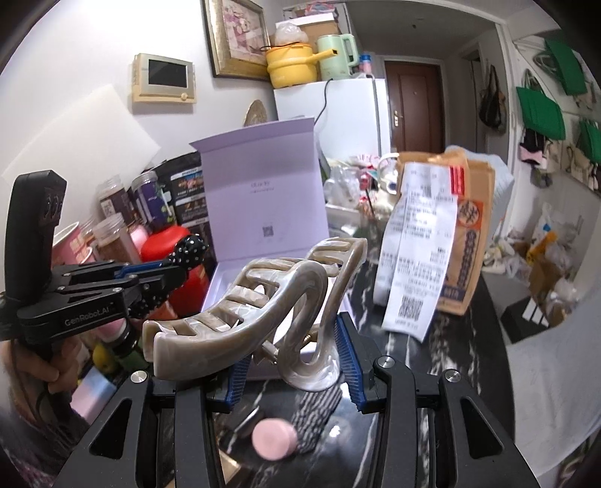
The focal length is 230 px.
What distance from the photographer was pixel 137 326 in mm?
307

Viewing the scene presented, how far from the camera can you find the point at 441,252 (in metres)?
0.271

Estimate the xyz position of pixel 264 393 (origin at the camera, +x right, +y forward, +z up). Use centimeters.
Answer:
(-4.3, 27.0, -18.5)

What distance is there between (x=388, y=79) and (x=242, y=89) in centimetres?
320.6

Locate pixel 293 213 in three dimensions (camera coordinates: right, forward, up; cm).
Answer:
(-0.4, 42.2, 8.0)

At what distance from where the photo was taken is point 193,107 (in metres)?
0.578

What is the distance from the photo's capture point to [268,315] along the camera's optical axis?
0.079 meters

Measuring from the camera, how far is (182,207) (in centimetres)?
42.5

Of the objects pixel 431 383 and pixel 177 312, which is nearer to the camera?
pixel 431 383

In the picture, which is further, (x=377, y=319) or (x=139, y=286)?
(x=377, y=319)

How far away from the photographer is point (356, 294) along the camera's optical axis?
404mm

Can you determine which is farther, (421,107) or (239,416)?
(421,107)

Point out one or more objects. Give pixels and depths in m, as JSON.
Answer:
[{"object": "lilac gift box", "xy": [258, 203], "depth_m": 0.419}, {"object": "pink round compact", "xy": [274, 439], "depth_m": 0.190}]

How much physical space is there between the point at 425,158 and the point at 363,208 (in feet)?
0.583

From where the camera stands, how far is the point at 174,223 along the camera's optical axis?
41.2 cm

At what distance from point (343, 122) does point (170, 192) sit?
0.796 meters

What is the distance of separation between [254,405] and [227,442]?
0.065 metres

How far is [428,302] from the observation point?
286 millimetres
